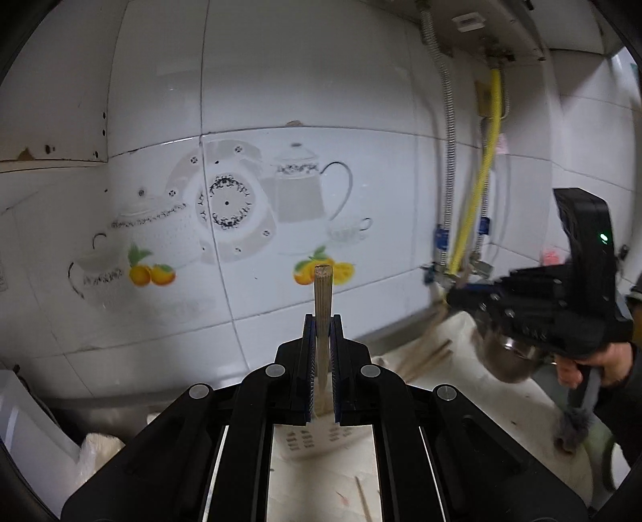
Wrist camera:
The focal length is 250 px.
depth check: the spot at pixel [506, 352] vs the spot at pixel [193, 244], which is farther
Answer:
It's the spot at pixel [506, 352].
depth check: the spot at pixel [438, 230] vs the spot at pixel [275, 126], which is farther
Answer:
It's the spot at pixel [438, 230].
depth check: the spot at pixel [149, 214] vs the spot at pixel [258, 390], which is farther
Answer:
It's the spot at pixel [149, 214].
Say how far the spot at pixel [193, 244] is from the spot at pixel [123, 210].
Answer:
Straight line: 103 mm.
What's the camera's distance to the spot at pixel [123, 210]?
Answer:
218 mm from the camera.
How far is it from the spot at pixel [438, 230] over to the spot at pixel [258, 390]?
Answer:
approx 441 mm
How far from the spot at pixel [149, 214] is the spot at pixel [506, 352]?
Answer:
It comes to 643 mm.
